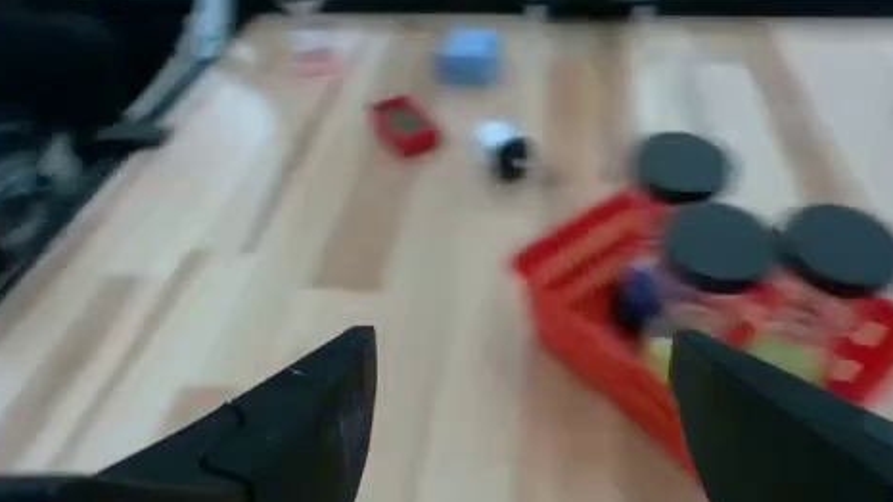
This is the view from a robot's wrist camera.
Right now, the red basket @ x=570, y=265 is 22.3 cm from the gripper tips.
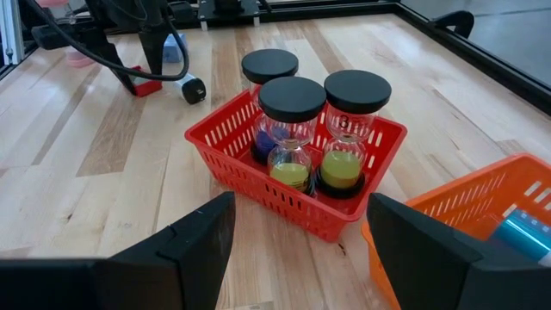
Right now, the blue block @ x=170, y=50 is 42.8 cm from the gripper tips.
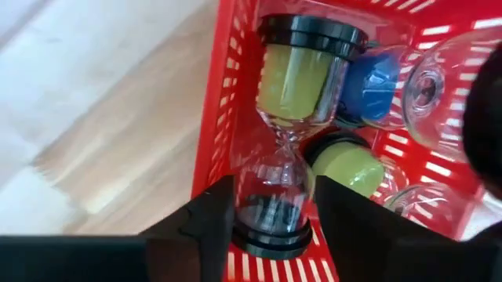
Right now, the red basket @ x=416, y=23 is 11.2 cm from the gripper tips.
